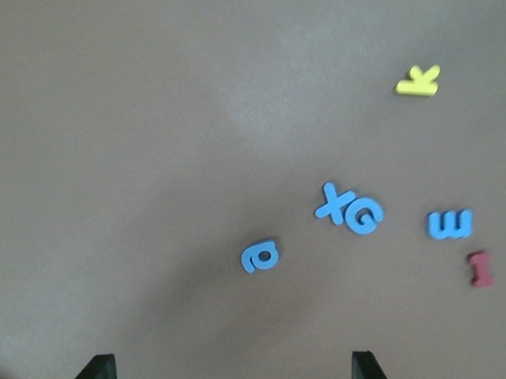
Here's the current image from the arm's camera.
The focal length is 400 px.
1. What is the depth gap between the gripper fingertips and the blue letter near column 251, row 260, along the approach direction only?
19.4 centimeters more.
